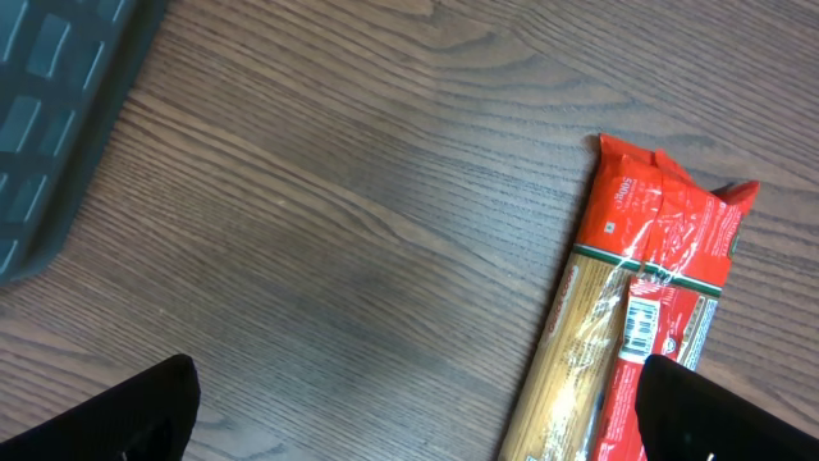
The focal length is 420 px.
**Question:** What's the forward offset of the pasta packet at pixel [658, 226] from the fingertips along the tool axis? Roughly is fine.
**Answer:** ~5 in

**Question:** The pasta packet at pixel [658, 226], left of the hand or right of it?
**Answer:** right

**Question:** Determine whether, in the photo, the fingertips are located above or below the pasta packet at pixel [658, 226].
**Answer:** below

